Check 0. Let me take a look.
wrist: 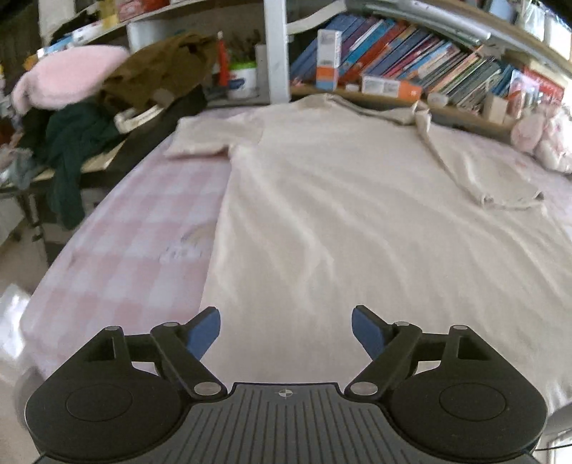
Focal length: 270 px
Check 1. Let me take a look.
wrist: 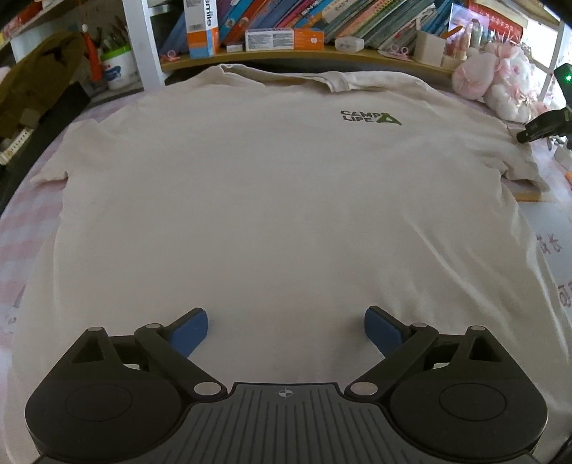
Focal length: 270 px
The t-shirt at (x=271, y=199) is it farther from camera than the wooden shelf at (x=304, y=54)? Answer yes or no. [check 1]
no

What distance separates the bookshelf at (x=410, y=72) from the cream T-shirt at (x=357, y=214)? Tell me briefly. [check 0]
Looks like 517 mm.

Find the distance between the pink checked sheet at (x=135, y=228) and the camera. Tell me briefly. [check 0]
Roughly 270 mm from the viewpoint.

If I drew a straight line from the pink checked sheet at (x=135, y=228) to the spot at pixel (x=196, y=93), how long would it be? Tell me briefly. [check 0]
Around 438 mm.

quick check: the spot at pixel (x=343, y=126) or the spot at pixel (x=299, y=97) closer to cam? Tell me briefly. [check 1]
The spot at pixel (x=343, y=126) is in front.

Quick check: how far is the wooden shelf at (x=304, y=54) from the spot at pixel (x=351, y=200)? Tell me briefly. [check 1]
My estimate is 369 mm.

